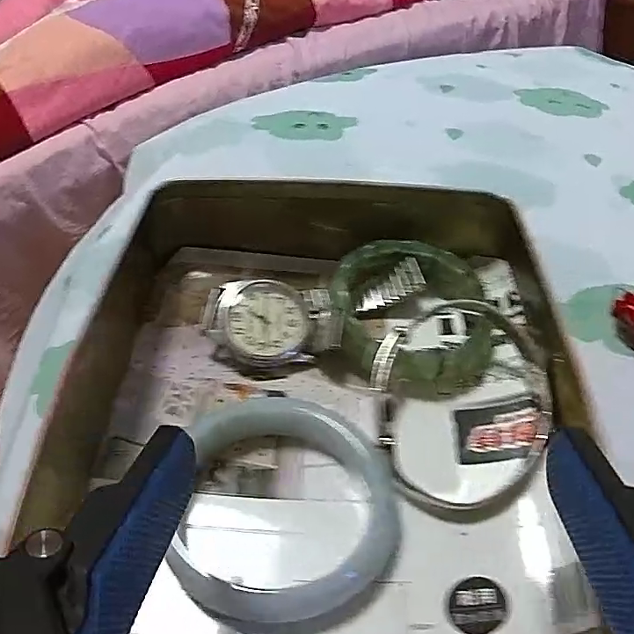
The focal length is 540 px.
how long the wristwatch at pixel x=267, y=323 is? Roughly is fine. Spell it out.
Five centimetres.
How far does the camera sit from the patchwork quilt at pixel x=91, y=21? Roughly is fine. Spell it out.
Sixty-eight centimetres.
